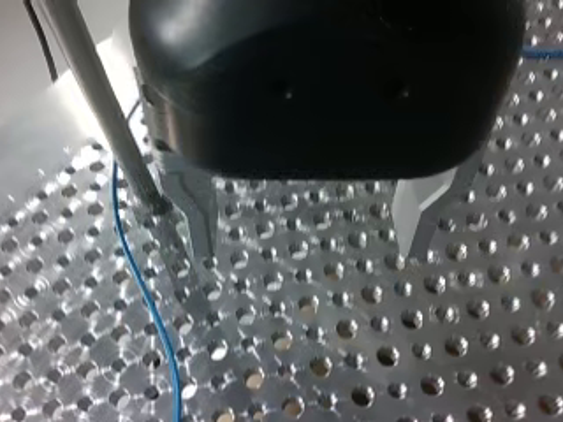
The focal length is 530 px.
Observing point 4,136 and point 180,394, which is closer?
point 180,394

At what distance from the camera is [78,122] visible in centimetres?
30.8

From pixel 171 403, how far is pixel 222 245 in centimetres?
7.6

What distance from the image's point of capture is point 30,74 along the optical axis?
13.30 inches

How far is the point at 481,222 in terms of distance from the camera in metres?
0.254

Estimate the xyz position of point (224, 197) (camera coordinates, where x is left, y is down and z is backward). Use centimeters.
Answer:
(2.9, -0.7, -27.1)

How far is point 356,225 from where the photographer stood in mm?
258

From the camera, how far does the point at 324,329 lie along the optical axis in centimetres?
23.0

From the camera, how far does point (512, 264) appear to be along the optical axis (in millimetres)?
242

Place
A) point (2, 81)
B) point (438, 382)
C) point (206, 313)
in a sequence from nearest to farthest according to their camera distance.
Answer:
point (438, 382) < point (206, 313) < point (2, 81)

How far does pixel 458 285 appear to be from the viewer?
0.238 metres

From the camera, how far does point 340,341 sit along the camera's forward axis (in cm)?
22.7

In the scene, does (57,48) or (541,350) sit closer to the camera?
(541,350)

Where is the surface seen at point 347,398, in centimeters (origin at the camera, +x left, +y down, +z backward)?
(-2.7, 7.5, -21.4)

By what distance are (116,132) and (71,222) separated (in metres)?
0.072

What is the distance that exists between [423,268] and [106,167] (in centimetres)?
17.3

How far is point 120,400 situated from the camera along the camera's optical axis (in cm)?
22.0

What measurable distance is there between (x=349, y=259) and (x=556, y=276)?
0.294ft

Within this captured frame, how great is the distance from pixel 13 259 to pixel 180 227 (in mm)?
84

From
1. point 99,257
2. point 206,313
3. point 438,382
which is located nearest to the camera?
point 438,382

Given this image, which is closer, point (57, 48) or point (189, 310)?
point (189, 310)

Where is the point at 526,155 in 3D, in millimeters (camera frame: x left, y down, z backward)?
(-123, -28, -274)

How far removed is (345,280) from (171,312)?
0.080m
